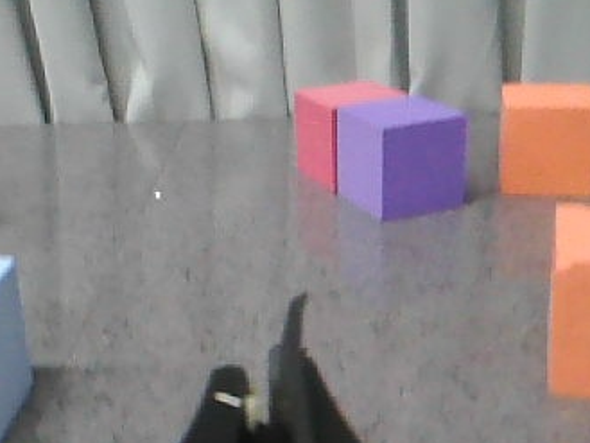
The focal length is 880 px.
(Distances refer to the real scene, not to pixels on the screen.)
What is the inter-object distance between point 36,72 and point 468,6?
0.387 metres

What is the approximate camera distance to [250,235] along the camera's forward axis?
534 mm

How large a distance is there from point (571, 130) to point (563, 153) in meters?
0.016

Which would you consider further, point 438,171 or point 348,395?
point 438,171

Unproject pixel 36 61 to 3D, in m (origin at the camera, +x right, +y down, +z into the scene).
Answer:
(-0.235, -0.145, 0.789)

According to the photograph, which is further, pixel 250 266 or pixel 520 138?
pixel 520 138

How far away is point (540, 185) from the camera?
578 millimetres

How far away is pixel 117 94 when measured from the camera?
80.2 centimetres

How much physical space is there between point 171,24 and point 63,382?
1.479ft

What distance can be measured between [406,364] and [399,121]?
19.2 cm

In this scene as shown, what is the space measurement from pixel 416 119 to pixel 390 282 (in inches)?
4.74

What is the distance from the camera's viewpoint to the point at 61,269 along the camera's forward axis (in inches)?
19.44

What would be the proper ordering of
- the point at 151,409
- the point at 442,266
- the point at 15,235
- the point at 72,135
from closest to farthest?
the point at 151,409
the point at 442,266
the point at 15,235
the point at 72,135

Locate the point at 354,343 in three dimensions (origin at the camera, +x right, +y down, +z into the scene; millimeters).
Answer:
(27, 56, 408)

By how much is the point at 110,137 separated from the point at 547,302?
1.410 ft

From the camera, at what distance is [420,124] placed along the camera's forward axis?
531 millimetres

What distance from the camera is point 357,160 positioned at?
1.834 ft

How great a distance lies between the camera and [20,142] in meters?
0.739

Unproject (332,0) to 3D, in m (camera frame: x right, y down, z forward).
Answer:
(0.033, -0.191, 0.761)

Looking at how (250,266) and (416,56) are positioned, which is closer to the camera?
(250,266)

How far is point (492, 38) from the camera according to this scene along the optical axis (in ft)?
2.497

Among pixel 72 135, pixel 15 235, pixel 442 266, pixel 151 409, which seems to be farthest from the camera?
pixel 72 135

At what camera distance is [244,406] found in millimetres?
101
